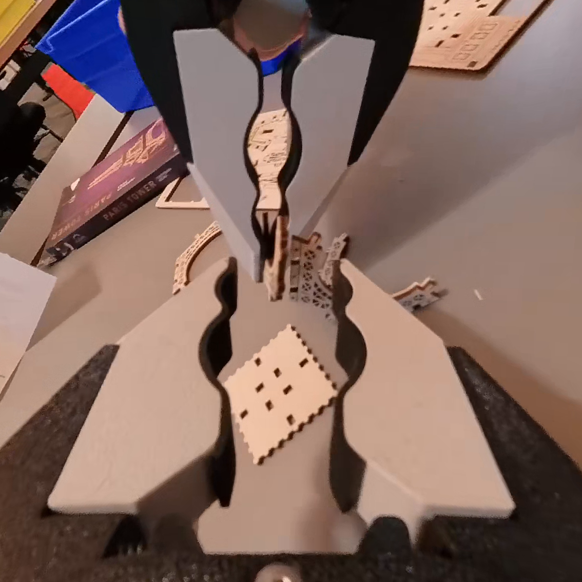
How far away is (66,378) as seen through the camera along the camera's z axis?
0.914ft

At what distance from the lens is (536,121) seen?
19.1 cm

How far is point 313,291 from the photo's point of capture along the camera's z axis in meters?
0.16

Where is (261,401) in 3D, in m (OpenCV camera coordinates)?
(-0.014, 0.051, 0.184)

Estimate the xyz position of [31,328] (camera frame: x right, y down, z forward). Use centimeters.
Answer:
(-20.4, 3.1, 31.7)

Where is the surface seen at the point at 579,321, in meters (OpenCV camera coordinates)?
(0.095, 0.011, 0.139)

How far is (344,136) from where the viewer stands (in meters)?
0.15

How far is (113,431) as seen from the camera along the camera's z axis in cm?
7.2

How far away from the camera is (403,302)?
0.17 meters

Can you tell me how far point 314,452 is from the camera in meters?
0.16

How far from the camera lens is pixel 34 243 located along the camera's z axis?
1.481ft

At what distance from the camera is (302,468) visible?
16.1 cm
